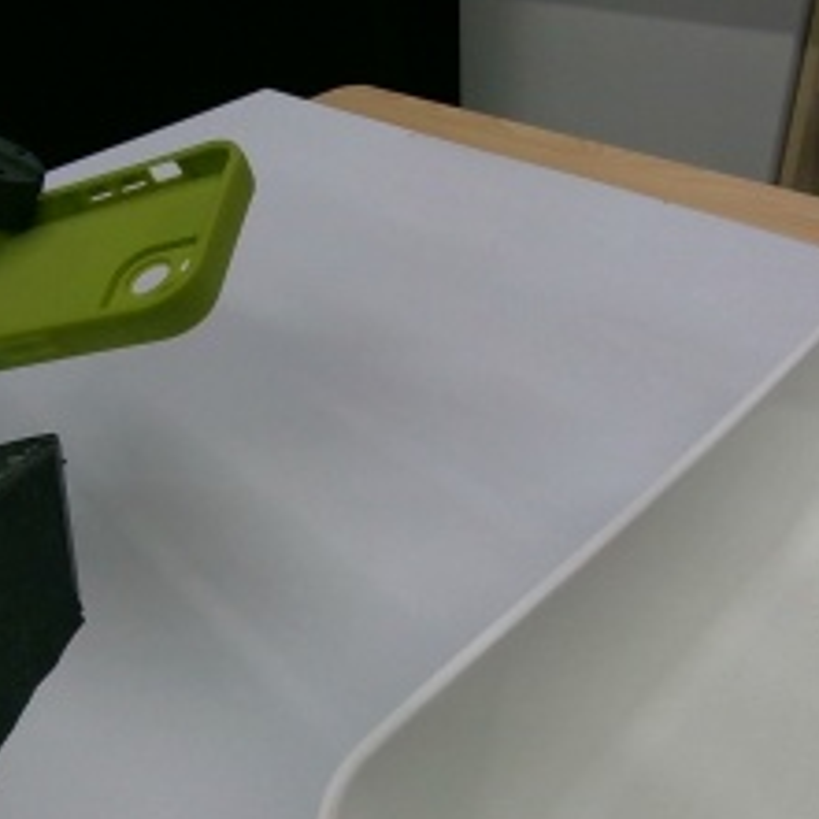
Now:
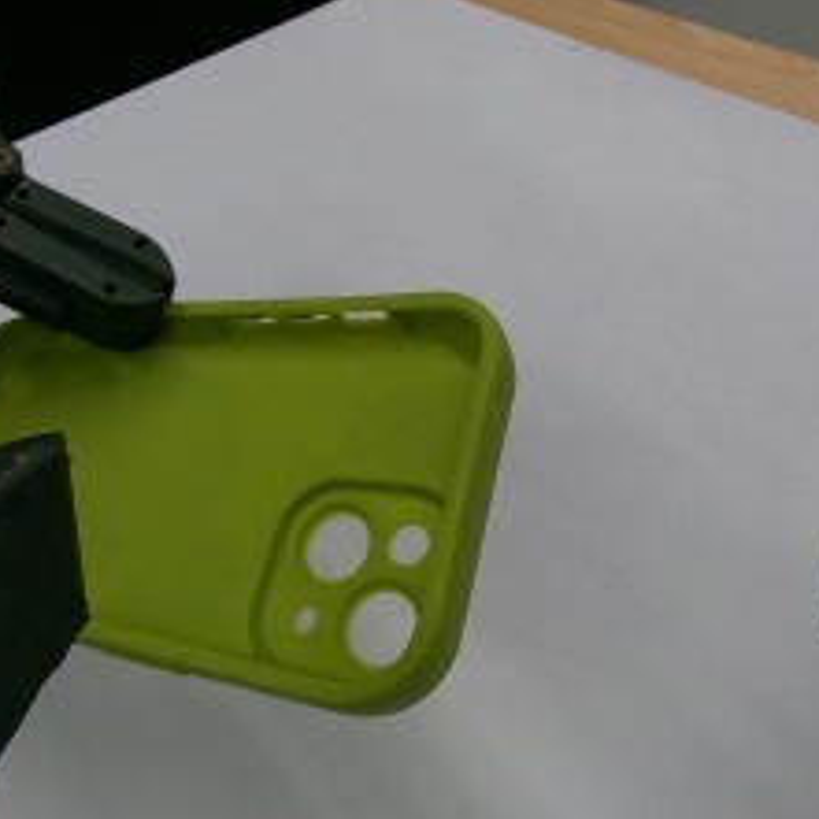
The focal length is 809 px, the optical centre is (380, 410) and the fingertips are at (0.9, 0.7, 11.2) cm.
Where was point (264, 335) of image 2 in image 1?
[104, 203]
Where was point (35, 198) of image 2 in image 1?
out of view
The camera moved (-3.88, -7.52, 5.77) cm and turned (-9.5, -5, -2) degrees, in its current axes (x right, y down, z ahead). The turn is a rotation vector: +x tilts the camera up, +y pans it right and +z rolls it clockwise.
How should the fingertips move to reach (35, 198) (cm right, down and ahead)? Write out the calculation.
Same point in image 1: out of view, so can't triangulate
Estimated depth ~ 18.0 cm
Right of the camera = (x - centre x) * depth / focal length = (35 - 380) * 18.0 / 809 = -7.7 cm
Down from the camera = (y - centre y) * depth / focal length = (198 - 410) * 18.0 / 809 = -4.7 cm
Offset = (right, down, depth) - fingertips = (-7.7, -4.7, 18.0) - (0.9, 0.7, 11.2) = (-8.6, -5.4, 6.8) cm
Would the fingertips close on that exact spot? no
